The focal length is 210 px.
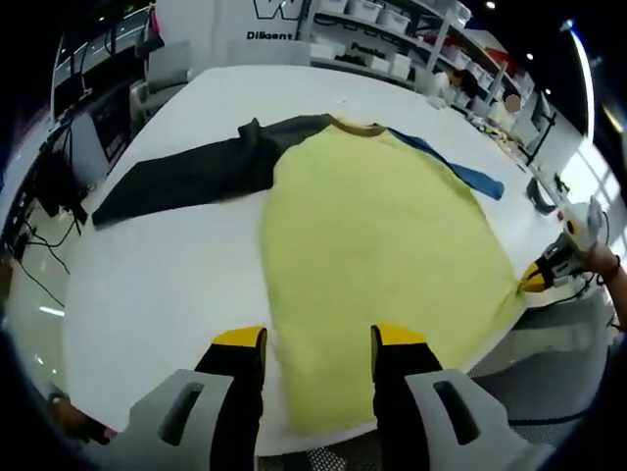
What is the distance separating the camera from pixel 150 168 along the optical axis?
202mm

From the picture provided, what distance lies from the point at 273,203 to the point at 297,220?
31 mm

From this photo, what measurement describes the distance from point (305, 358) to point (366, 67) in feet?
8.06

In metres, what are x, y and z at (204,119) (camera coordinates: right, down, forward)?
(-0.218, -0.222, 0.310)

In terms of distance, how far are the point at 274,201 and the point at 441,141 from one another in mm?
508

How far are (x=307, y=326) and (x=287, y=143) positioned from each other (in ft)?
0.79

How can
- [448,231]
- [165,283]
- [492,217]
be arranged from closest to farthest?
[165,283]
[448,231]
[492,217]

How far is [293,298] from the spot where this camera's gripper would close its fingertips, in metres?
0.04

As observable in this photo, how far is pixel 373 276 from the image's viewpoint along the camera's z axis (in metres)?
0.18

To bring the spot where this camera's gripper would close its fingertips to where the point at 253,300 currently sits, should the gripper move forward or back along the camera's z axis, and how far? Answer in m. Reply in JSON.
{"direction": "forward", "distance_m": 0.029}

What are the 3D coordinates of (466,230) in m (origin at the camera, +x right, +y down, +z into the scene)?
(0.218, -0.007, 0.248)

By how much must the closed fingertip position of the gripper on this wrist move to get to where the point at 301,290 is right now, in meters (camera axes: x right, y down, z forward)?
(-0.011, -0.005, 0.040)

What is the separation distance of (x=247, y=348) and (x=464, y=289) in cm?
22.9

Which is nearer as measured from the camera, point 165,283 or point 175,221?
point 165,283

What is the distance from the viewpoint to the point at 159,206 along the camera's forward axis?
0.596 feet

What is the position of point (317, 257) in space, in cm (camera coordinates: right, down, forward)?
(0.0, 2.0, 18.4)

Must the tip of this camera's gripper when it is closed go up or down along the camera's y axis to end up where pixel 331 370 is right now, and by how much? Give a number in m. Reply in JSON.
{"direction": "down", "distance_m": 0.050}

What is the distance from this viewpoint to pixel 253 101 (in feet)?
1.25

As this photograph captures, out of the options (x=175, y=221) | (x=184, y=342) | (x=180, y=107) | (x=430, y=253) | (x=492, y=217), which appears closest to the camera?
(x=184, y=342)

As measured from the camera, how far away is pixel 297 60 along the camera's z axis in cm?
82.9

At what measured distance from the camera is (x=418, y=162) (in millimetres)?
323

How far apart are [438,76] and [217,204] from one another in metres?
1.93

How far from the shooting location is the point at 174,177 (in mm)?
203

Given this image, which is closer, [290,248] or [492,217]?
[290,248]

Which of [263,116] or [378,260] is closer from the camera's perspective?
[378,260]

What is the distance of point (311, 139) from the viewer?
295 mm

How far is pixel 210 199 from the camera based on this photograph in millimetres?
201
